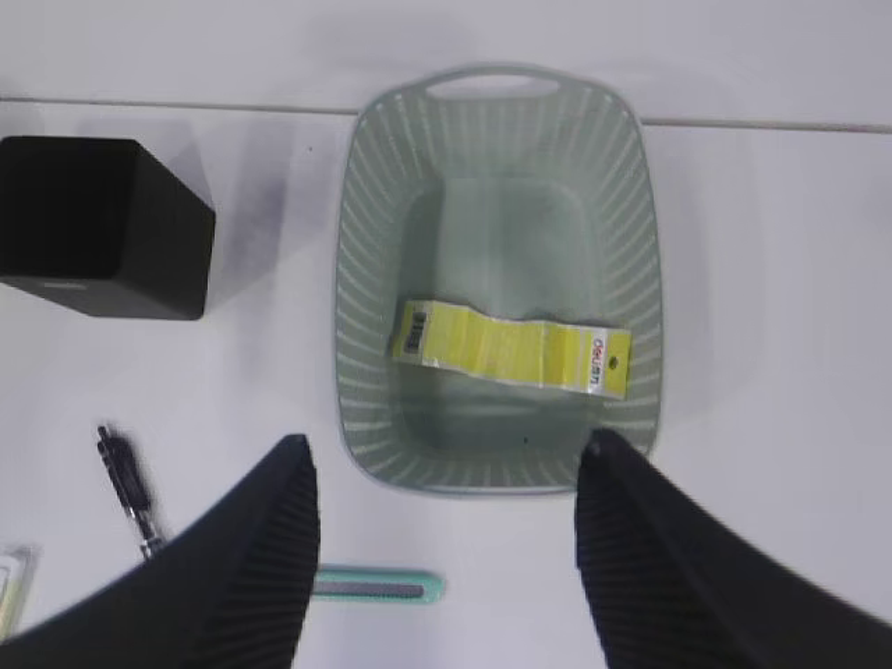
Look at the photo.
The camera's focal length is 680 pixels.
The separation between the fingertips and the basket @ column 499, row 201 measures 12.7 in.
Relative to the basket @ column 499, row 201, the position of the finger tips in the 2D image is lower.
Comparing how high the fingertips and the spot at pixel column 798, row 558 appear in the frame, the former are higher.
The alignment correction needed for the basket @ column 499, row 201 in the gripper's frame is 1.6 in to the right and 1.7 in down.
